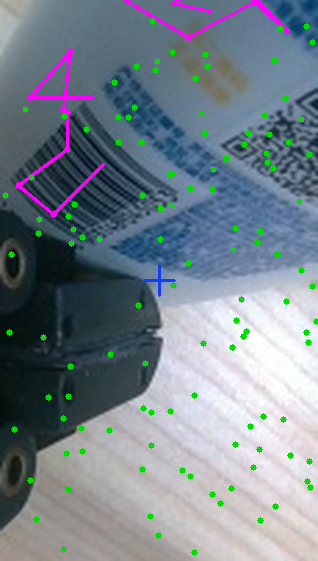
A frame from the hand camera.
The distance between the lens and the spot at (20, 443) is 0.07 meters.
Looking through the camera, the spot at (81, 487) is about 0.11 meters away.
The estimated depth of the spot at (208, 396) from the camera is 0.13 meters.
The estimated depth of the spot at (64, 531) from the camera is 0.11 meters.
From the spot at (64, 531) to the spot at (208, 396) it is 0.04 meters.
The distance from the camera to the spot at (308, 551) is 0.13 meters.
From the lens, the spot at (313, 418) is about 0.14 meters away.
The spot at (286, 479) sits 0.13 meters from the camera.
